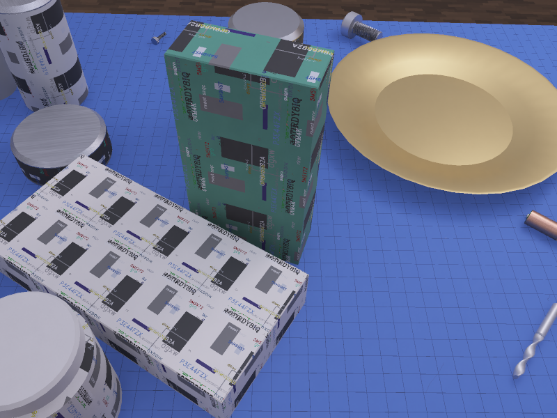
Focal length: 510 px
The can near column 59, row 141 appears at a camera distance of 46.3 cm.
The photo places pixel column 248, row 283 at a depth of 36.6 cm.
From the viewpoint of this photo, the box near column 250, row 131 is 32.8 cm away.
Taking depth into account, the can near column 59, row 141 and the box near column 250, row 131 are 22.6 cm apart.
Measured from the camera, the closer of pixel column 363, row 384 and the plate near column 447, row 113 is pixel column 363, row 384.
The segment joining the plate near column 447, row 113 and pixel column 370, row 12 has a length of 189.1 cm.
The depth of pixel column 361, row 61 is 58.2 cm.
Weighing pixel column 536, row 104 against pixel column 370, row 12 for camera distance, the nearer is pixel column 536, row 104.
